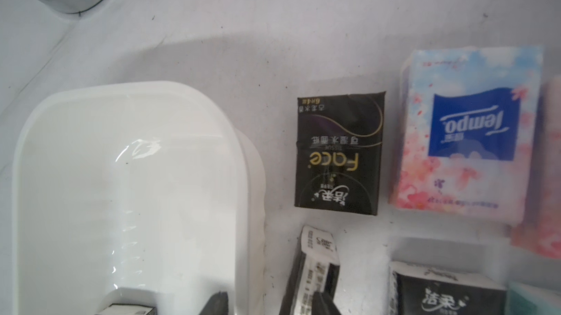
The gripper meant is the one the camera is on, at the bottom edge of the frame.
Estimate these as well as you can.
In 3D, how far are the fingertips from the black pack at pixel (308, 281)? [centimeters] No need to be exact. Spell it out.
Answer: three centimetres
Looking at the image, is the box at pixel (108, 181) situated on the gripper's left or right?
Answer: left
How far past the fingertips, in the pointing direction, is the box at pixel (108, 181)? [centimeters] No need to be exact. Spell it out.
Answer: eleven centimetres
